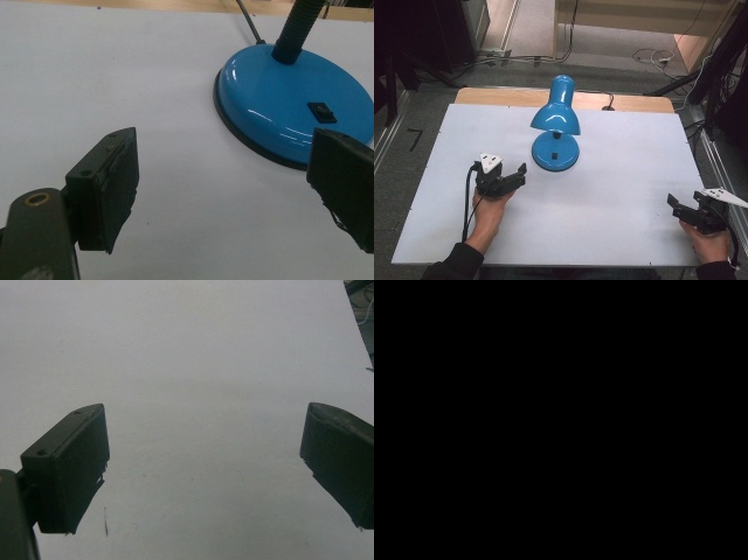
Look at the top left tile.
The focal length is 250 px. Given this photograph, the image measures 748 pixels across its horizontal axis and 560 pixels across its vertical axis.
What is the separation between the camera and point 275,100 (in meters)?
0.19

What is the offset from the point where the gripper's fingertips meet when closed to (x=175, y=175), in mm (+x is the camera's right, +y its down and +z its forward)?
(-22, 21, 56)

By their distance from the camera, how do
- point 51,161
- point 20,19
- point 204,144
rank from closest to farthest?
point 51,161
point 204,144
point 20,19

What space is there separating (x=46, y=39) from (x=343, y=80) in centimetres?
27.9

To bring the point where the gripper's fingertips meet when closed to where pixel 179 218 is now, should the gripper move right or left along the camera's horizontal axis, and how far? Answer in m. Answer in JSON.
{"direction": "left", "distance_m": 0.019}

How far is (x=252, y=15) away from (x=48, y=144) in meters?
0.30

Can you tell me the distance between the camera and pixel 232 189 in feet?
0.54

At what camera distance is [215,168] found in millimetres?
175

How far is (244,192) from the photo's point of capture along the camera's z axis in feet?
0.54

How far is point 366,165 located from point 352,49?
1.084ft

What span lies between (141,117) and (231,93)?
0.236 feet

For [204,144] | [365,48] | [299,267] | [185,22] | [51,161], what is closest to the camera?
[299,267]

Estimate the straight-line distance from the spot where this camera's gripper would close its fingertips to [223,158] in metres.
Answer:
0.07

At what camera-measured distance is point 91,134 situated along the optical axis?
180 mm

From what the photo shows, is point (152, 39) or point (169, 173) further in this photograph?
point (152, 39)

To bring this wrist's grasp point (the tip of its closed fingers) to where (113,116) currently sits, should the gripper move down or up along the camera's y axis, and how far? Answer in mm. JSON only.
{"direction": "up", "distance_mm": 20}

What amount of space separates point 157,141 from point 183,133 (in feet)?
0.07

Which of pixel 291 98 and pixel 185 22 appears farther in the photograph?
pixel 185 22

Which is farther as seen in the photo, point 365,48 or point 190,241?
point 365,48

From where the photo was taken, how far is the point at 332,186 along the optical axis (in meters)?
0.08

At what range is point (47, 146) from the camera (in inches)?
6.63

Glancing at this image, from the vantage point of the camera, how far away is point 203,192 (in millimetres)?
162

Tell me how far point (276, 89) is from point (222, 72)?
0.05 metres

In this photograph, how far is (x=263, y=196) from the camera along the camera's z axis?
165mm

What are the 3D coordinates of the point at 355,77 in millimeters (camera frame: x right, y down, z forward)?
(194, -72, 282)

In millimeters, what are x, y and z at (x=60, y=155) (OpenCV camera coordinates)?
(-81, 10, 165)

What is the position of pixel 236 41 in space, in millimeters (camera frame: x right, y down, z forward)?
(58, -114, 292)
